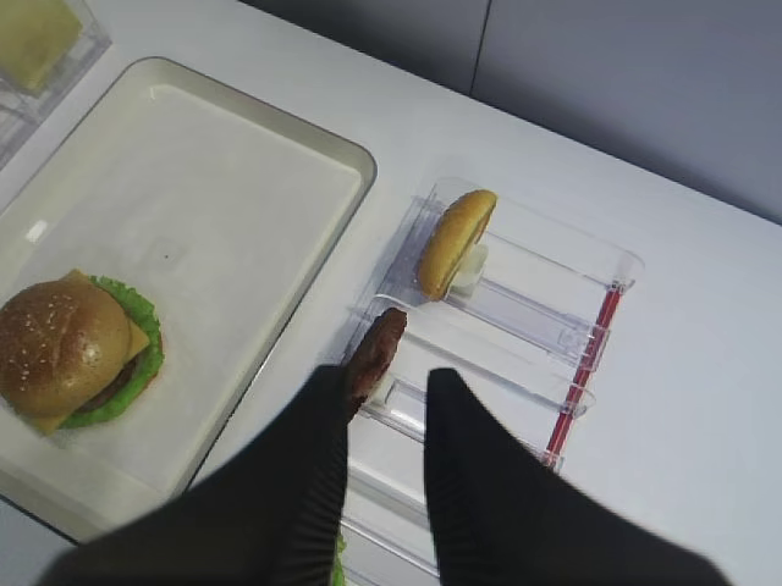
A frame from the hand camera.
On a mirror-reversed display of this view, which side of the bun located at (460, 228) would the red strip located at (609, 305) show up on, left or right?
left
If you trim the photo inward from its left edge, which gets cut off first, the red strip located at (609, 305) or the bun located at (460, 228)?
the bun
